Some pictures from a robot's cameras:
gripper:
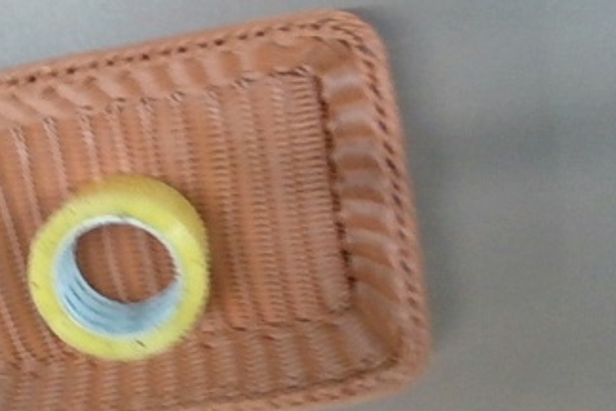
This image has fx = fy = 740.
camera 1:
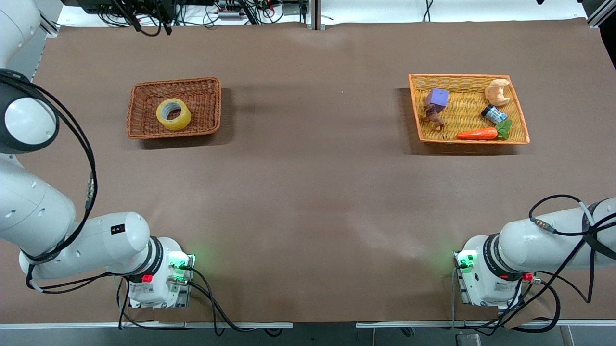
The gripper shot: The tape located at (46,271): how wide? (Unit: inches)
4.6 inches

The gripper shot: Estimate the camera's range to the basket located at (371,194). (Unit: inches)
18.2 inches

